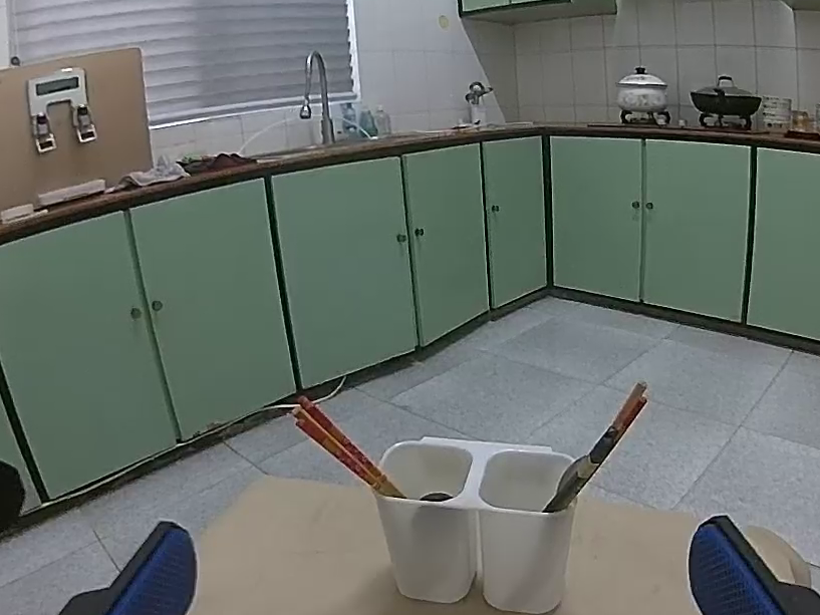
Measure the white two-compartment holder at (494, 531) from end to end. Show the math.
Physical size ≈ 14.0 cm
Edge pixels: (380, 512), (570, 534)
Size in pixels = √((570 - 380)² + (534 - 512)²) = 191 px
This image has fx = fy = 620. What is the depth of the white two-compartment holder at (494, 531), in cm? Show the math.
Distance from the camera = focal length · physical size / size in pixels = 620 · 14.0 / 191 = 45.4 cm
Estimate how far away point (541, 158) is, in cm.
259.0
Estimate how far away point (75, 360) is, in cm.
138.0
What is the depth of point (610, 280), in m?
2.599
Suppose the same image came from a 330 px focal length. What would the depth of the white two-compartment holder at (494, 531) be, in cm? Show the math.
Distance from the camera = focal length · physical size / size in pixels = 330 · 14.0 / 191 = 24.2 cm
